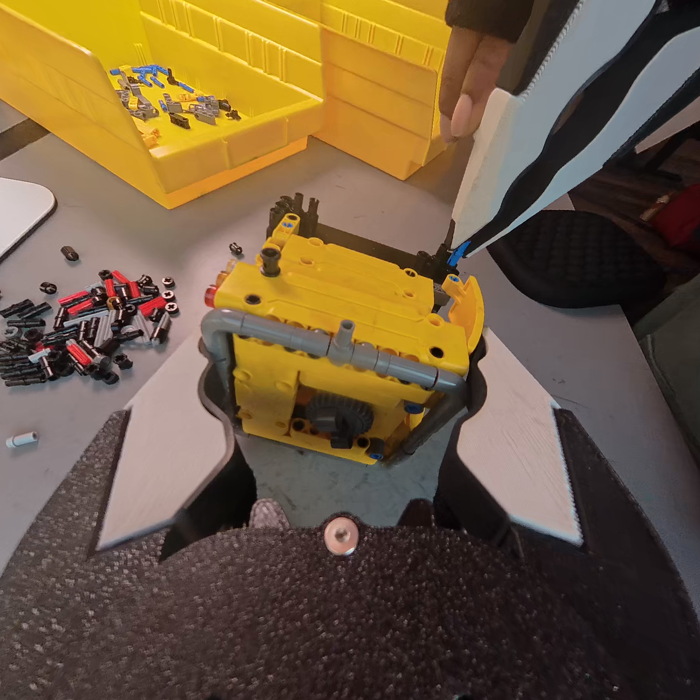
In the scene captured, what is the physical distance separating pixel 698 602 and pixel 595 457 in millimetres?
188

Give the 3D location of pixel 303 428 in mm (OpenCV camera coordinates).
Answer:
(-23, 38, 142)

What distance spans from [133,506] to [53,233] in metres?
0.271

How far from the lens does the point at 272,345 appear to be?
0.099 metres

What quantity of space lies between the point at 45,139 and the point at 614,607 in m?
0.476

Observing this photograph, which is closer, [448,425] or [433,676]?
[433,676]

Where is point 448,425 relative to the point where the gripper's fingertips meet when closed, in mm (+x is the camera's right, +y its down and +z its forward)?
(64, 63, 38)

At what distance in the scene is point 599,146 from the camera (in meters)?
0.118

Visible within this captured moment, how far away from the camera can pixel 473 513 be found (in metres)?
0.068

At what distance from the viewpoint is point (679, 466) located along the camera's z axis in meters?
0.200

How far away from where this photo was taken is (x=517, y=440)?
0.075 metres

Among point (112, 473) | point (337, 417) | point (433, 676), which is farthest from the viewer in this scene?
point (337, 417)

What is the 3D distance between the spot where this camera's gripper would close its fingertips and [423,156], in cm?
26.2

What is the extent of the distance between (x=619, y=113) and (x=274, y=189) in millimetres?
270

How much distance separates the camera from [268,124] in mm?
265

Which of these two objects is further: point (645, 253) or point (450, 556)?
point (645, 253)

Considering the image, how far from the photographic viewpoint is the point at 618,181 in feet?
7.352

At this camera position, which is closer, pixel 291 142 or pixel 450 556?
pixel 450 556

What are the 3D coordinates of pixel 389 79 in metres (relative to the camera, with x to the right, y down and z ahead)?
(0.038, -0.257, 0.279)

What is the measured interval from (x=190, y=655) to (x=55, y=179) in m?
0.369

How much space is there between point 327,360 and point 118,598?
7.1cm

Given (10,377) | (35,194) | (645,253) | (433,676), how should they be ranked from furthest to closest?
(645,253), (35,194), (10,377), (433,676)

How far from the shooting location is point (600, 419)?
0.211 m

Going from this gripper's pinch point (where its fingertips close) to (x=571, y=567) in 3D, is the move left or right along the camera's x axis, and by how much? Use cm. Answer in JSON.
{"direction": "right", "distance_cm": 3.9}

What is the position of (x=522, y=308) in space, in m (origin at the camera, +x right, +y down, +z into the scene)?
(0.154, -0.037, 0.262)

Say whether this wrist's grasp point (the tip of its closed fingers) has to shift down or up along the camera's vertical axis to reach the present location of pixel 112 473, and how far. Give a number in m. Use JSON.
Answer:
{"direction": "down", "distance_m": 0.042}

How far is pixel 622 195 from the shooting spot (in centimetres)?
212.1
